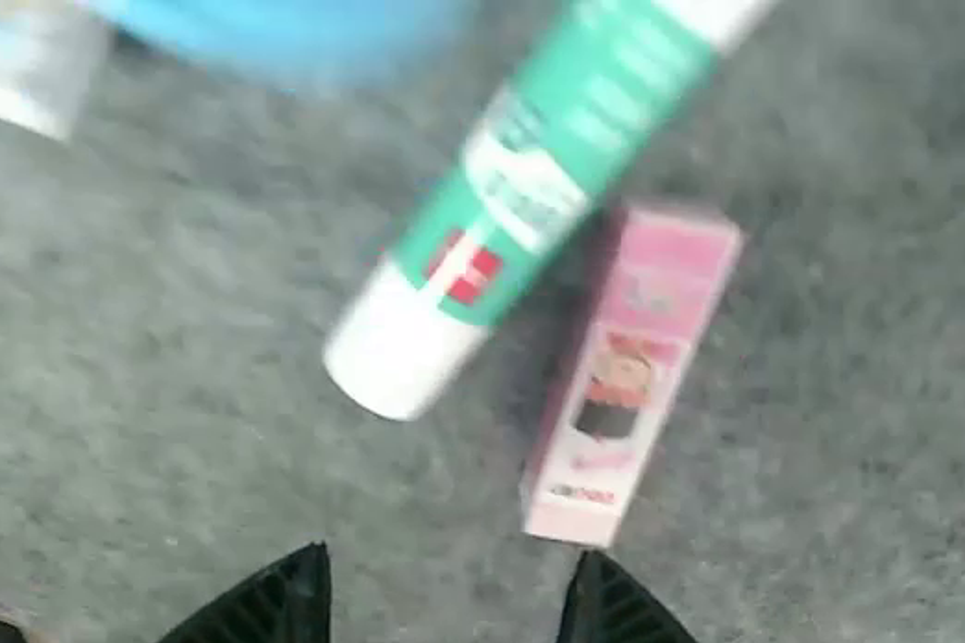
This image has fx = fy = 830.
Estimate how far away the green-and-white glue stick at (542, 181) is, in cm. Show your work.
Physical span ≈ 2.1 cm
Edges: (475, 125), (586, 219)
Span in the image = √((586 - 475)² + (219 - 125)²) = 145 px
Depth = focal length · physical span / span in the image = 830 · 2.1 / 145 = 12.0 cm
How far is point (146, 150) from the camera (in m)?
0.137
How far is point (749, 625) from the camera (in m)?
0.176
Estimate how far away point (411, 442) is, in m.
0.161
